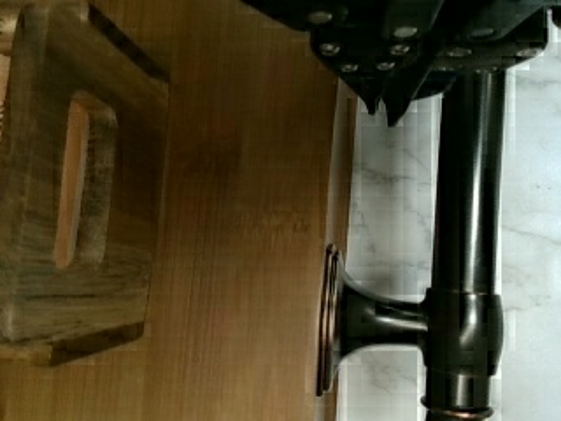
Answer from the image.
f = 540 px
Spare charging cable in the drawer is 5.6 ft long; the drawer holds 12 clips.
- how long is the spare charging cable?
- The spare charging cable is 5.6 ft long.
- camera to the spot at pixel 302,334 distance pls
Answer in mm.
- about 153 mm
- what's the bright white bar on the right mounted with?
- The bar is dark, nearly black; a flared bracket holds it.
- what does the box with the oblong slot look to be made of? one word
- Wood
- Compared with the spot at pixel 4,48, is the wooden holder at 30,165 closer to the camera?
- yes
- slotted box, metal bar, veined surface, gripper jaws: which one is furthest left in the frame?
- Box
